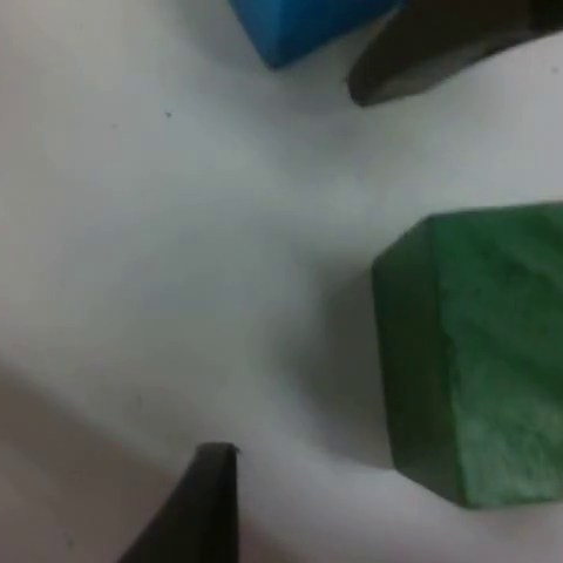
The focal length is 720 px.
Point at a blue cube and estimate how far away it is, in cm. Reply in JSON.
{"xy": [306, 22], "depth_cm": 16.0}
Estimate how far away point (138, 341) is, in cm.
16.8
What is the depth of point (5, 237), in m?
0.170
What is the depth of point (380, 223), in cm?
17.3
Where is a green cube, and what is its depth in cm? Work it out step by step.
Location: (511, 352)
Endpoints: (497, 208), (522, 503)
Apparent span = sqrt((522 - 497)**2 + (503 - 208)**2) = 296 px
Real span ~ 4.8 cm
Depth = focal length * real span / apparent span = 720 * 4.8 / 296 = 11.7 cm
